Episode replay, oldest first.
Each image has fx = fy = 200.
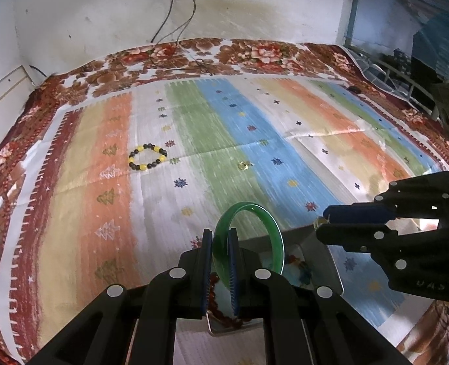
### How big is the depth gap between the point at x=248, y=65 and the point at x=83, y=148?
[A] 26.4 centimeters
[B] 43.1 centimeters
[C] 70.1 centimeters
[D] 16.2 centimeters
B

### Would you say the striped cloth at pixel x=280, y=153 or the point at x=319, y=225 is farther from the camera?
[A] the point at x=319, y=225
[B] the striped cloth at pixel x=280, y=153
B

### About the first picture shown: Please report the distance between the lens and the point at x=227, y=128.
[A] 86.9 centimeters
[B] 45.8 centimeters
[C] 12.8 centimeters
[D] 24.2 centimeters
B

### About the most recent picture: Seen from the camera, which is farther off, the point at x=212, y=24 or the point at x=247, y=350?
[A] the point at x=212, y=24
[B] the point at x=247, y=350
A

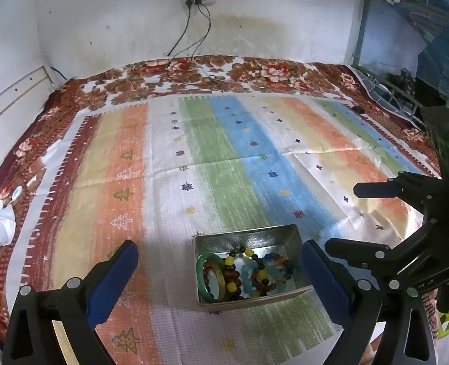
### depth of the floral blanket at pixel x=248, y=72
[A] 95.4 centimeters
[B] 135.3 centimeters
A

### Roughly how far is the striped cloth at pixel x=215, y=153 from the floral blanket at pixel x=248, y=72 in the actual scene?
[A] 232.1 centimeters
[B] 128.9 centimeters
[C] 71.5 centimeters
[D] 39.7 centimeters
C

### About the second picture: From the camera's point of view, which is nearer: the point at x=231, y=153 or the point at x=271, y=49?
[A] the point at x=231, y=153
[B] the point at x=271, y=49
A

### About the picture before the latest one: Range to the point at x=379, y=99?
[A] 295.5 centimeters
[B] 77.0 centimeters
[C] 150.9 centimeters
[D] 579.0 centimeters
B

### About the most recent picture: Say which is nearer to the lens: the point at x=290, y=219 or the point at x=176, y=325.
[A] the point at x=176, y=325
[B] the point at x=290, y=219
A

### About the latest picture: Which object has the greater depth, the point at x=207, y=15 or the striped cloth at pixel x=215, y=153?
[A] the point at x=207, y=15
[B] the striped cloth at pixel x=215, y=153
A

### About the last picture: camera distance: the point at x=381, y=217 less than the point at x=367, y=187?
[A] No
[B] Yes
A

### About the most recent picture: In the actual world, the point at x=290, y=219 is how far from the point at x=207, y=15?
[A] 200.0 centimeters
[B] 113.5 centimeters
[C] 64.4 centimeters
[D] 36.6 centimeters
B

